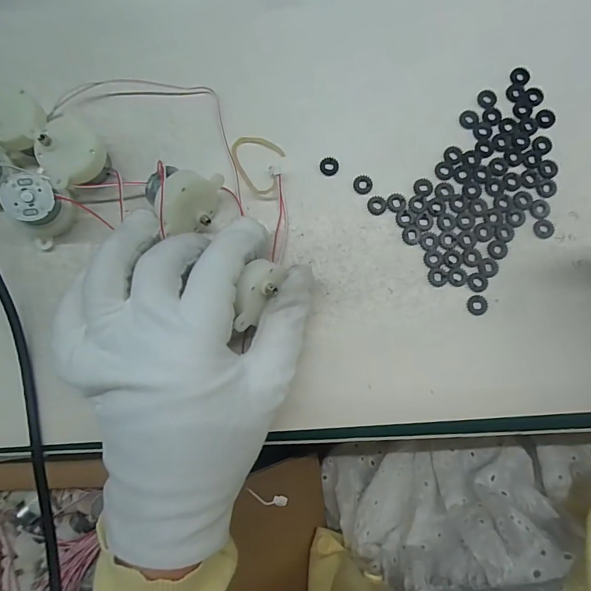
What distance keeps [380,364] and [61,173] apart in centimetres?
19.4

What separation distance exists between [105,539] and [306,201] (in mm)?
194

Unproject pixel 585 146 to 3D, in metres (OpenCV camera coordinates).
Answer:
(0.163, -0.084, 0.224)

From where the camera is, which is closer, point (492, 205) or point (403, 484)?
point (492, 205)

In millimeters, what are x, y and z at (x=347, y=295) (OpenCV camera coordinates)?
(28, 0, 217)

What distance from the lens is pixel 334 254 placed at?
222 mm

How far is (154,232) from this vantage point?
199 mm

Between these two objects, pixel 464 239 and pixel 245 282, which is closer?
pixel 245 282

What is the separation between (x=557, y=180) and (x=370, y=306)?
0.128 m

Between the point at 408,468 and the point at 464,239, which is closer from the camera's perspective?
the point at 464,239

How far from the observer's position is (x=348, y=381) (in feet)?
0.690

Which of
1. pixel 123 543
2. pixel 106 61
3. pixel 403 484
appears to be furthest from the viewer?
pixel 403 484

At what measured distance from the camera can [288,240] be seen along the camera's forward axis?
224 mm

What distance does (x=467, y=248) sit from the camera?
21.9 centimetres

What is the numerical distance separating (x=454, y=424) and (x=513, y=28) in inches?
9.05

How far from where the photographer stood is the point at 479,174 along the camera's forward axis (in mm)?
224

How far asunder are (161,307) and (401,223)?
13.5cm

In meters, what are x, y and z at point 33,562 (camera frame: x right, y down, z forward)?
(-0.231, 0.235, 0.350)

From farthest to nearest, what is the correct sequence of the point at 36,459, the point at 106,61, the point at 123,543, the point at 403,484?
the point at 403,484 > the point at 106,61 > the point at 36,459 > the point at 123,543

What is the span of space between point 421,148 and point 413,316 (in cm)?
9.7

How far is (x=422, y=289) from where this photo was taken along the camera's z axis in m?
0.217

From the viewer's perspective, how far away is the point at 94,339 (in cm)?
17.9

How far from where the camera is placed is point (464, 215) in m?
0.222
